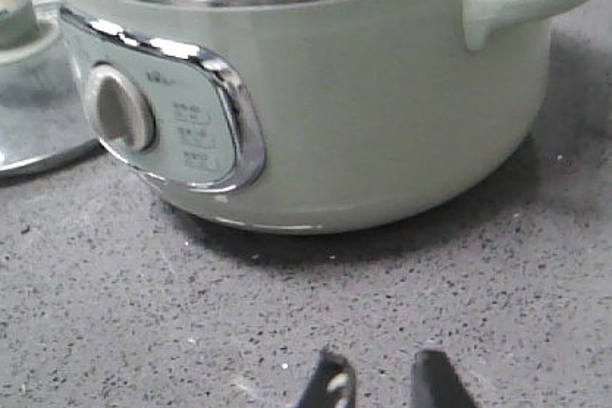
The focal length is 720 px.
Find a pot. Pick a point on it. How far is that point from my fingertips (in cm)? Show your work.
Where the fingertips would meet: at (381, 404), depth: about 11.7 cm
Pot: at (336, 106), depth: about 29.3 cm
Ahead = object depth - fingertip depth = 29.3 - 11.7 = 17.6 cm
Right of the fingertips: about -1.7 cm
Down from the fingertips: about -7.4 cm
Distance = sqrt(ahead^2 + right^2 + down^2) = sqrt(17.6^2 + (-1.7)^2 + (-7.4)^2) = 19.2 cm
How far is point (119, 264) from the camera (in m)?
0.363
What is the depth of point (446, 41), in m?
0.289
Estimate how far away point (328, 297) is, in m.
0.334
